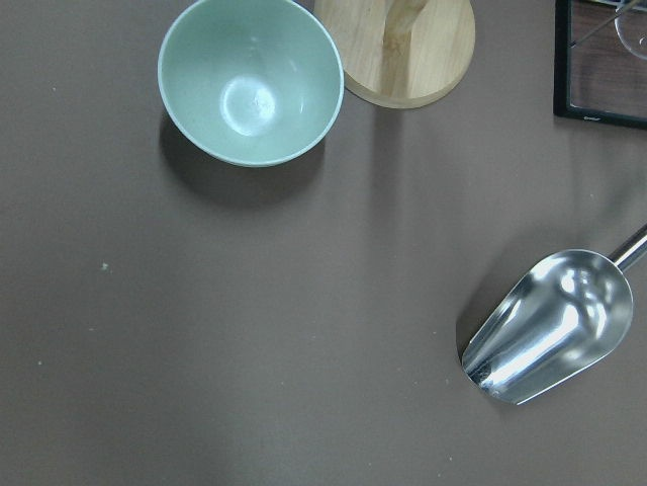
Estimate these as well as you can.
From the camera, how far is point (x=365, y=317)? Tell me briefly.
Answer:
About 39.4cm from the camera.
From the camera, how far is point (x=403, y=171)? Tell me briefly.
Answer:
About 41.4cm from the camera.
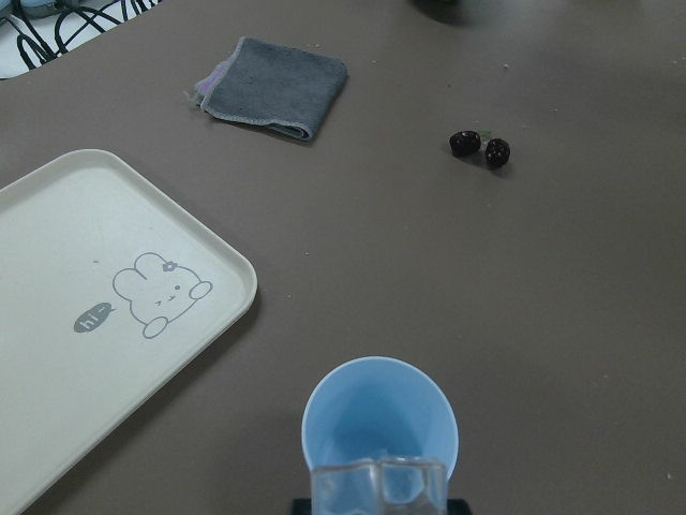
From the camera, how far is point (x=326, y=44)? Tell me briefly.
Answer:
About 57.3cm from the camera.
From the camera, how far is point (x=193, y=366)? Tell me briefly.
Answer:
About 34.1cm from the camera.
